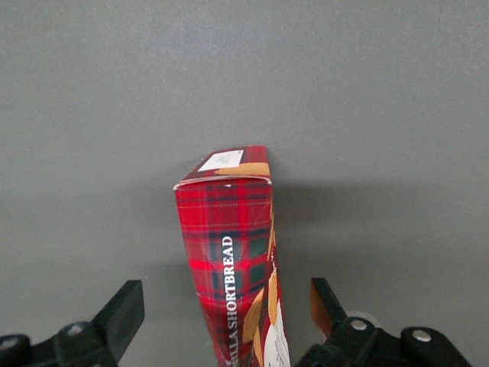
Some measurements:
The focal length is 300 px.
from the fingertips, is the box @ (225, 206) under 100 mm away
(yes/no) yes
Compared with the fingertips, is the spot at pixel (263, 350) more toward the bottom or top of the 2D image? bottom
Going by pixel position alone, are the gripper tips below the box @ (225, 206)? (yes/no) yes
